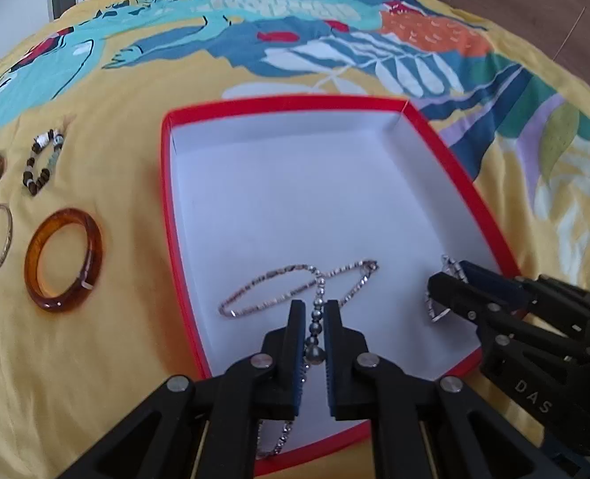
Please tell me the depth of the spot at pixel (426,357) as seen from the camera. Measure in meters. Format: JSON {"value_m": 0.146}
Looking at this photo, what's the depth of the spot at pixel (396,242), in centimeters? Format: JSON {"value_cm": 18.1}
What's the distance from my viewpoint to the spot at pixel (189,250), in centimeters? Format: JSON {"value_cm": 15.5}
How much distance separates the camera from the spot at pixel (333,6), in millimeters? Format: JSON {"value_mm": 458}
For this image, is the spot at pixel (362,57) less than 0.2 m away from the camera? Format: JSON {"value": false}
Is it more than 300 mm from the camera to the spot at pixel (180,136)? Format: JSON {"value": false}
